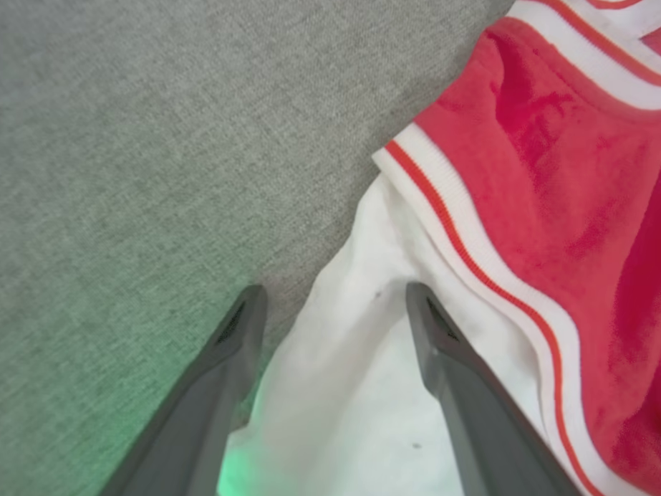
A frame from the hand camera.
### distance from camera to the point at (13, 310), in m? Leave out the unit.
0.111

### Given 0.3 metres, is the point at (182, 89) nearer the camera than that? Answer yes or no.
Yes.

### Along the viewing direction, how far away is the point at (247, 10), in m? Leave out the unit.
0.127

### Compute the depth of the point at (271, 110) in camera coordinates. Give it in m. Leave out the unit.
0.126

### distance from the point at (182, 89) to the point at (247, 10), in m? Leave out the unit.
0.039

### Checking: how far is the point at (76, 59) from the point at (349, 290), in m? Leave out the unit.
0.122

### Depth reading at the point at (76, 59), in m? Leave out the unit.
0.118

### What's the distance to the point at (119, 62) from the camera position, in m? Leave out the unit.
0.119

